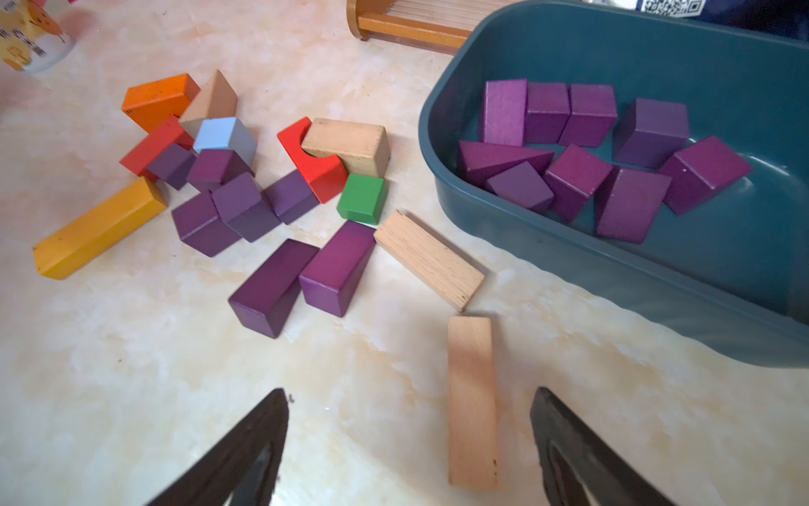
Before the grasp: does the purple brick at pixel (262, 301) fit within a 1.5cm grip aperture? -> No
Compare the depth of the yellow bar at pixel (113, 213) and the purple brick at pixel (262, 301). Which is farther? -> The yellow bar
